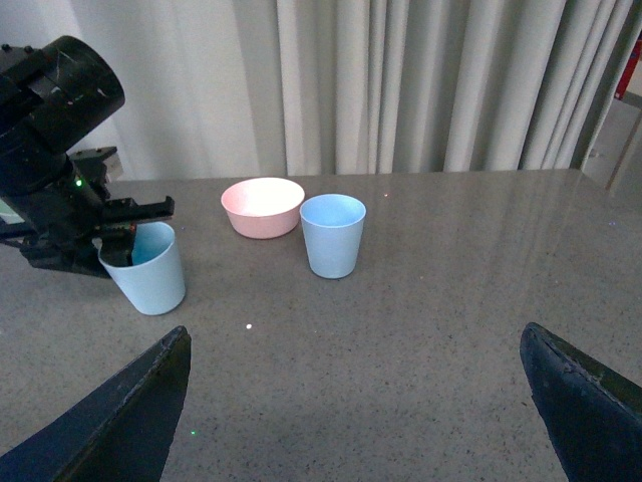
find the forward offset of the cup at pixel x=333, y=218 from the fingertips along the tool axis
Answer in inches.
15 in

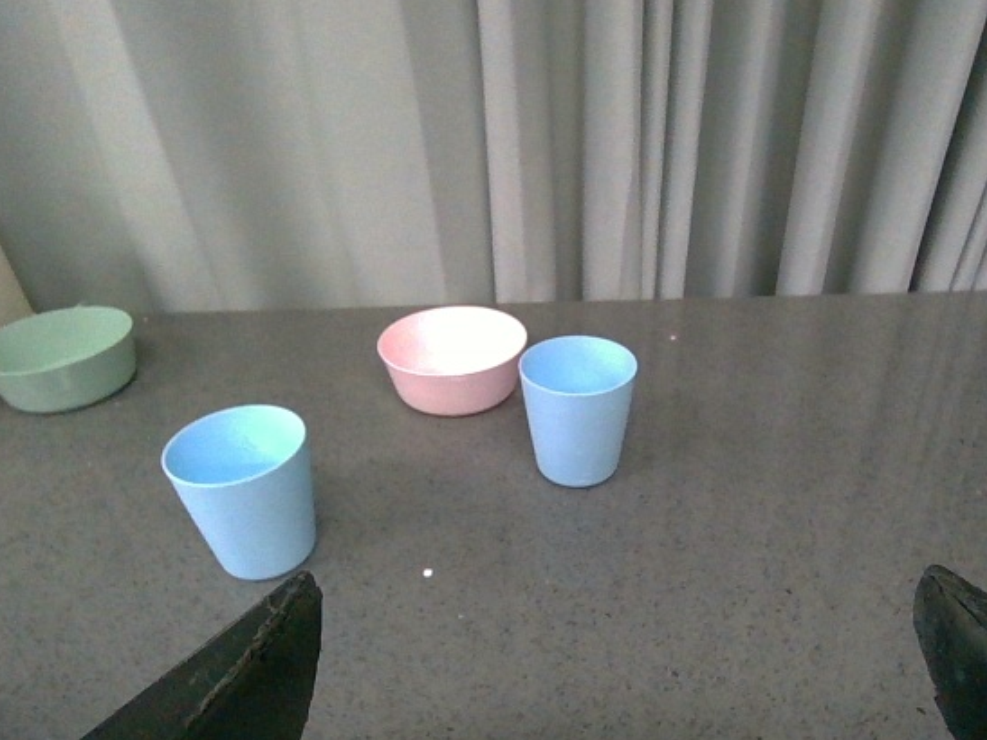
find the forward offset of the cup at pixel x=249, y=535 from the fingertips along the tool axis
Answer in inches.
9 in

